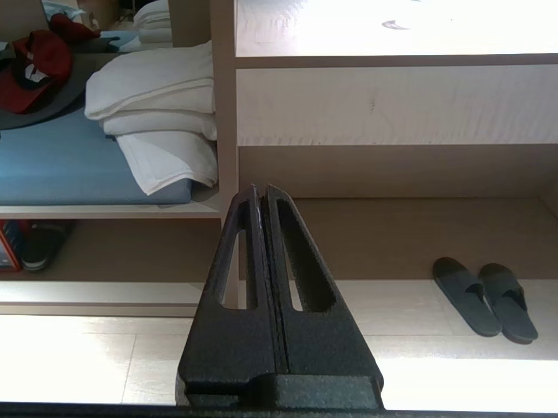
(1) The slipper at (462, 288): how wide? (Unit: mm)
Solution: 106
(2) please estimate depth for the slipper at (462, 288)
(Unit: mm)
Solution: 1113
